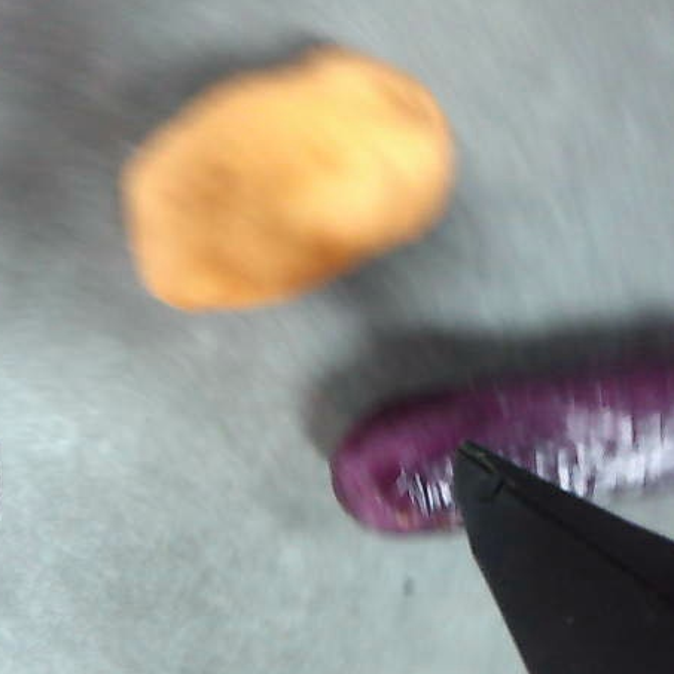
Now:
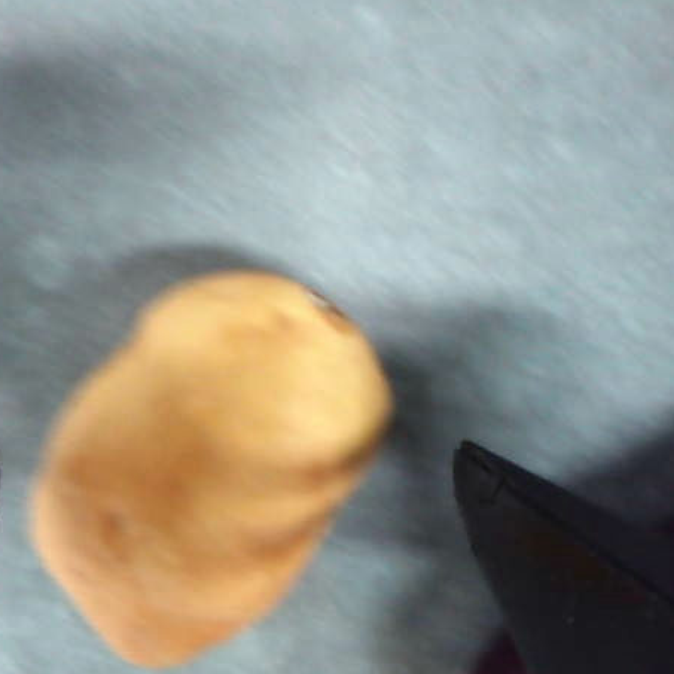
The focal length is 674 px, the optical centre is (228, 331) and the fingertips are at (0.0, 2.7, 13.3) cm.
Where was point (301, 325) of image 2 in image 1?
[406, 102]
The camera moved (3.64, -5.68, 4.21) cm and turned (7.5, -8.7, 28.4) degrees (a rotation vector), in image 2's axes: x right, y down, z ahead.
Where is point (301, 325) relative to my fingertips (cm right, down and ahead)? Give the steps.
In image 1: (406, 102)
Lens distortion: small
With the camera's turn undone = (406, 102) rotated by (-7.5, 8.7, -28.4) degrees = (395, 106)
Parallax in y = 106 - 325 = -219 px
Pixels from centre = 106 - 331 = -225 px
Depth = (focal length * move down - pixels from centre * move ahead) / parallax = (674 * (-5.68) - (-225) * 4.21) / (-219) = (-3828.32 - (-947.25)) / (-219) = -2881.07 / (-219) = 13.2 cm
Right of the camera = (x - centre x) * depth / focal length = (301 - 228) * 13.2 / 674 = 1.4 cm
Down from the camera = (y - centre y) * depth / focal length = (325 - 331) * 13.2 / 674 = -0.1 cm
From the fingertips = (right, down, depth) - fingertips = (1.4, -0.1, 13.2) - (0.0, 2.7, 13.3) = (1.4, -2.8, -0.1) cm
Between the fingers? no
